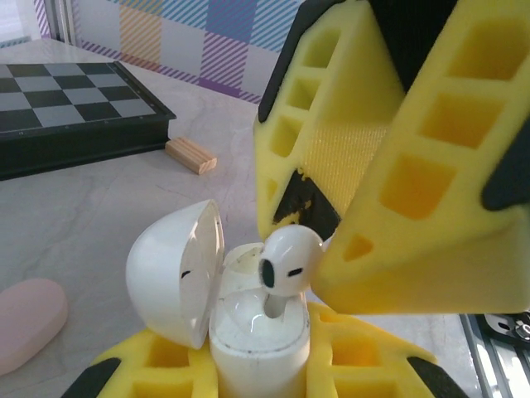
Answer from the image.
1. The lid @ (x=175, y=259) or the white earbud @ (x=291, y=254): which is more compact in the real world?
the white earbud
2. I need the lid @ (x=175, y=259) at the white earbud @ (x=291, y=254). Do I move it left or right in the picture?
right
